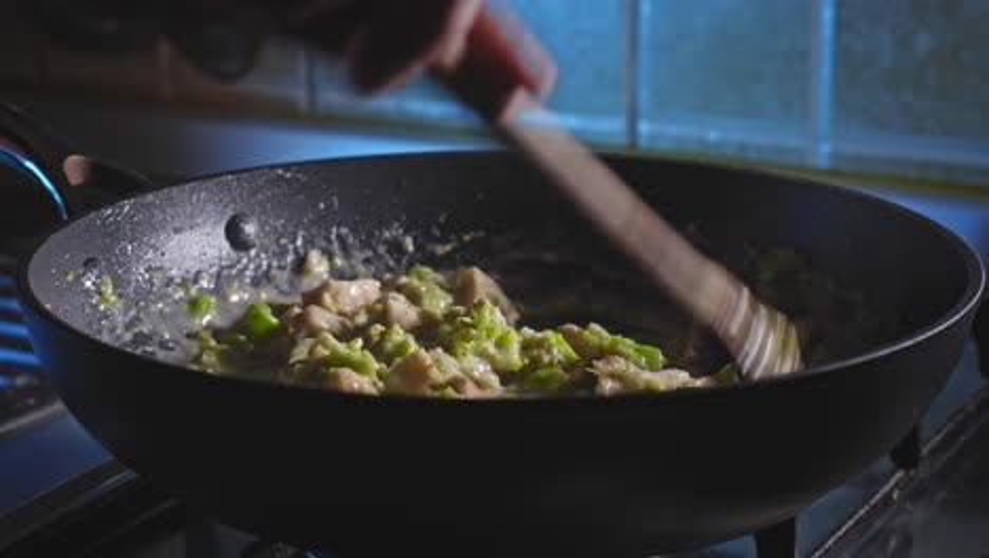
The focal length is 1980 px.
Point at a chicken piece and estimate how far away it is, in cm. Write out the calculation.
Location: (637, 377)
Edges: (590, 370), (706, 383)
Size in pixels = sqrt((706 - 590)^2 + (383 - 370)^2) = 117 px
Physical size ≈ 3.3 cm
Depth = focal length * physical size / size in pixels = 1980 * 3.3 / 117 = 55.8 cm
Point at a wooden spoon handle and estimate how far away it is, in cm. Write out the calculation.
Location: (622, 214)
Edges: (508, 106), (736, 326)
Size in pixels = sqrt((736 - 508)^2 + (326 - 106)^2) = 317 px
Physical size ≈ 8.9 cm
Depth = focal length * physical size / size in pixels = 1980 * 8.9 / 317 = 55.6 cm
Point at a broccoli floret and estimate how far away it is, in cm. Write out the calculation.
Location: (611, 345)
Edges: (561, 332), (664, 362)
Size in pixels = sqrt((664 - 561)^2 + (362 - 332)^2) = 107 px
Physical size ≈ 3.3 cm
Depth = focal length * physical size / size in pixels = 1980 * 3.3 / 107 = 61.1 cm
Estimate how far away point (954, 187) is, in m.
0.783
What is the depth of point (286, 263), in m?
0.663
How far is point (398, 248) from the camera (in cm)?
67.8
